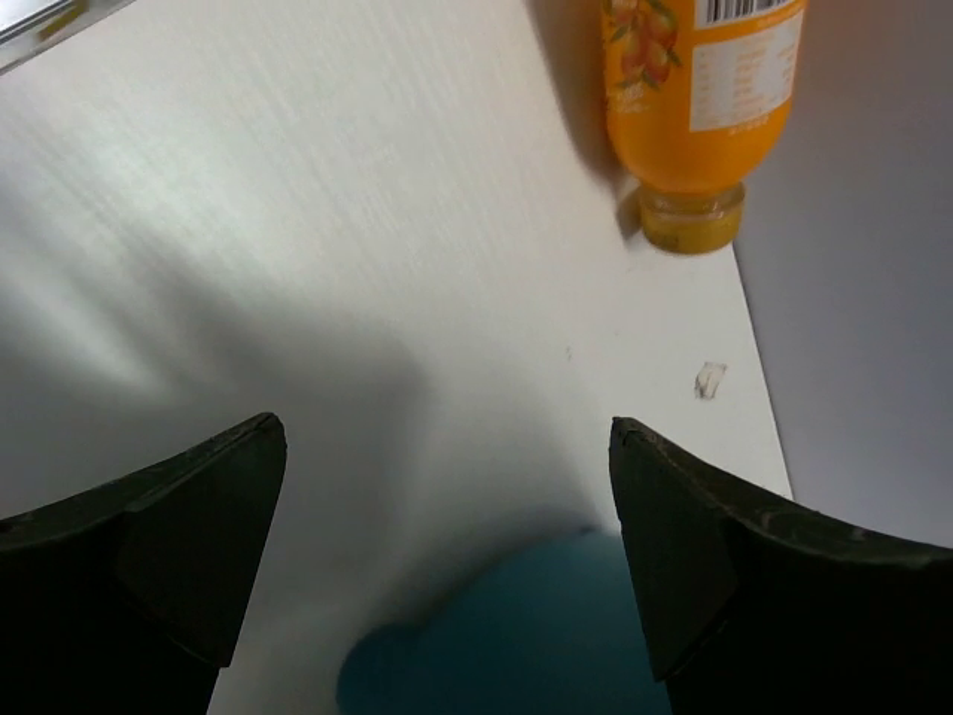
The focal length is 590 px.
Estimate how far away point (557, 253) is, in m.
0.228
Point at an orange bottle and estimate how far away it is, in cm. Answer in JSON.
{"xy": [700, 70], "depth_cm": 17.3}
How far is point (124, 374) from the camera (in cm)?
14.0
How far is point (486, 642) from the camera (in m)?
0.194
